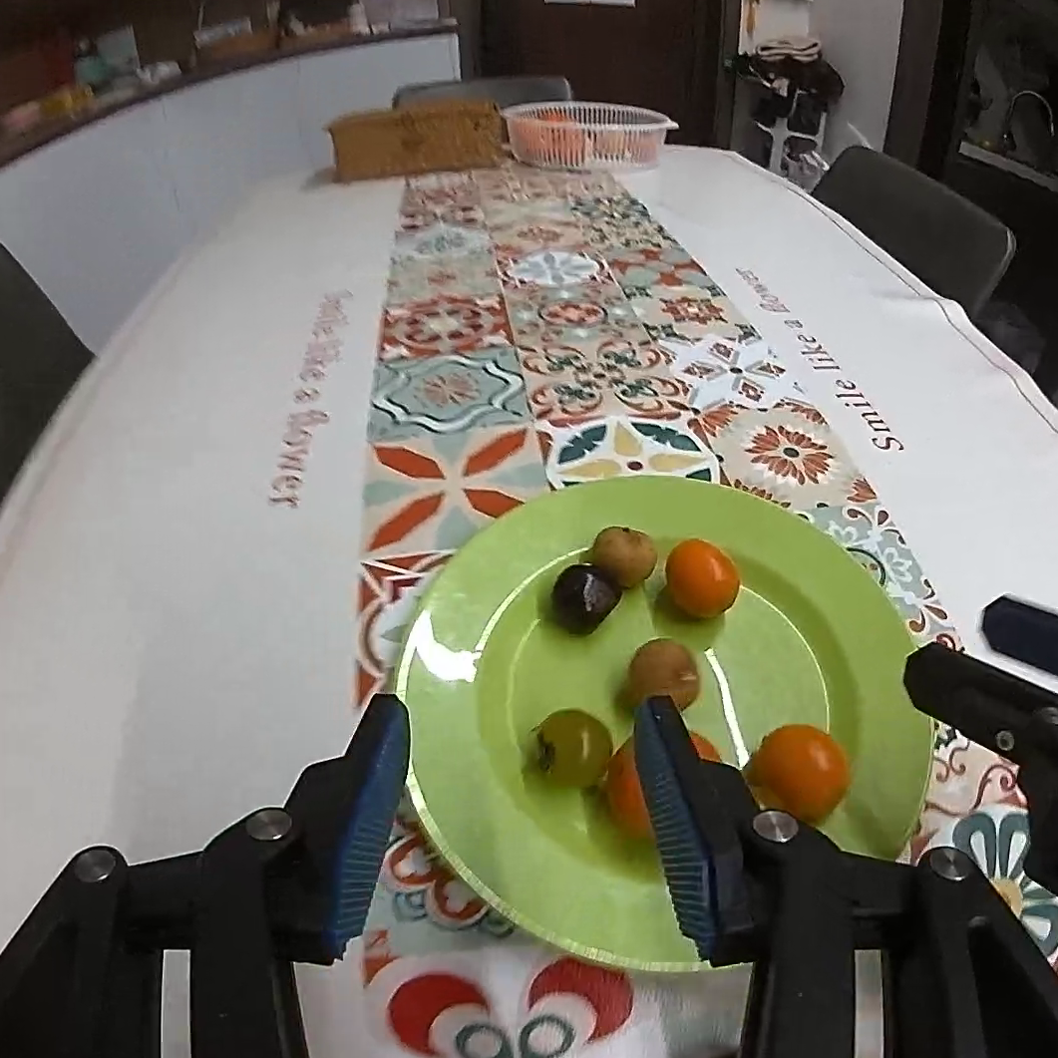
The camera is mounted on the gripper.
From the camera's point of view, which is nearer: the dark plum or the white slatted basket? Answer in a sentence.
=> Measured from the camera, the closer of the dark plum and the white slatted basket is the dark plum.
From the camera's point of view, which is nearer: the green plate or the woven box? Answer in a sentence.
=> Measured from the camera, the closer of the green plate and the woven box is the green plate.
Give your best guess for how wide the dark plum is. Answer in a sentence.
=> A gripper closing on the dark plum needs an opening of about 2.6 centimeters.
